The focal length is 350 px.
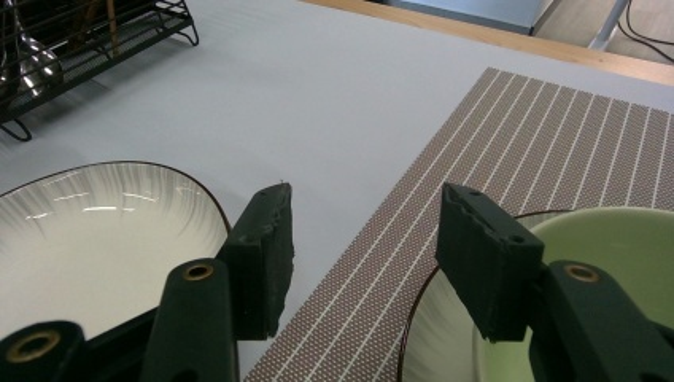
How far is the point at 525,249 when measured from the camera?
0.069m

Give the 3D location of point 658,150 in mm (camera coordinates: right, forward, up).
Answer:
(223, 237, 27)

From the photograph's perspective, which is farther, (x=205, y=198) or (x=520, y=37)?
(x=520, y=37)

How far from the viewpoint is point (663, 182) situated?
0.219 meters

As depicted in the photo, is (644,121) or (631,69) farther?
(631,69)

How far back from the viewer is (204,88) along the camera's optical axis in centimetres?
33.3

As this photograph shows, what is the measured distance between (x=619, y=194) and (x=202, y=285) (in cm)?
25.4

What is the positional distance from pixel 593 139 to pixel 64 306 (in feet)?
1.158

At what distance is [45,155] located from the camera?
0.283m

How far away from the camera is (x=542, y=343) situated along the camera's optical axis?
2.62 inches

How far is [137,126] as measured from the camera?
0.300 metres

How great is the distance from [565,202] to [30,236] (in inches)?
12.81

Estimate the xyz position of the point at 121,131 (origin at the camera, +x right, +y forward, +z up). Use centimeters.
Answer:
(-18.6, 29.7, 5.1)

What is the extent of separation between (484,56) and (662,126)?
15.0 centimetres

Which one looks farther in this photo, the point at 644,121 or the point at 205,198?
the point at 644,121

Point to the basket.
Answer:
(96, 40)

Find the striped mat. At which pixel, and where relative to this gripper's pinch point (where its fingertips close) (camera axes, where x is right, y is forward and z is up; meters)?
(507, 159), offset (0.112, 0.129, 0.028)

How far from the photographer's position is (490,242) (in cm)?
7.5

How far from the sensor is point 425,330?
144 millimetres
